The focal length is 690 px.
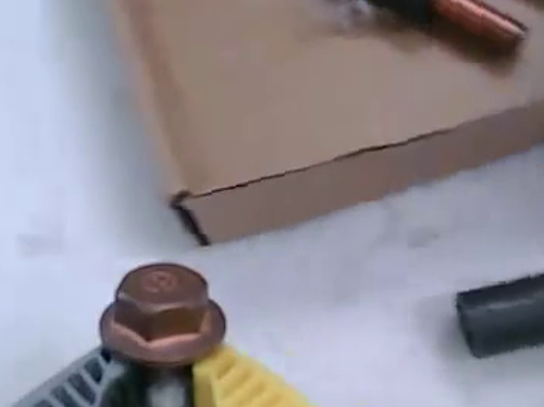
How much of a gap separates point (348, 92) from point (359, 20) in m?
0.027

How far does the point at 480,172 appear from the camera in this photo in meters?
0.218

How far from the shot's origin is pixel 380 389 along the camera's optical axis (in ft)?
0.651

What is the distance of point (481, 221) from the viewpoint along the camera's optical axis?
0.211 meters

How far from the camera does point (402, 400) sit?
19.7 centimetres

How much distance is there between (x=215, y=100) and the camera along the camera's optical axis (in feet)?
0.777

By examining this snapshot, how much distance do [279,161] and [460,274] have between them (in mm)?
65

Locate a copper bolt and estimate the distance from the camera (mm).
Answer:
(164, 314), 118 mm

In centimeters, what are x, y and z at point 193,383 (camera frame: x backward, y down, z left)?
(-12.2, 3.2, 1.4)

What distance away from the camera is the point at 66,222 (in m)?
0.229

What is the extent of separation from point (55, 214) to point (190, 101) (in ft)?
0.199

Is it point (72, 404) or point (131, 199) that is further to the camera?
point (131, 199)

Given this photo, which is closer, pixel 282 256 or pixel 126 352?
pixel 126 352

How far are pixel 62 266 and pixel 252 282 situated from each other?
0.065m

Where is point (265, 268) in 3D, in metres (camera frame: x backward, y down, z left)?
(-0.215, 0.020, 0.002)

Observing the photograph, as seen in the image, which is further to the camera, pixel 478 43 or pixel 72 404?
pixel 478 43

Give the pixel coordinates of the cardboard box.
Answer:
[232,66]

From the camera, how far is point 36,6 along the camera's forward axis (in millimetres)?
261

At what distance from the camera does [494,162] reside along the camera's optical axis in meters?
0.218
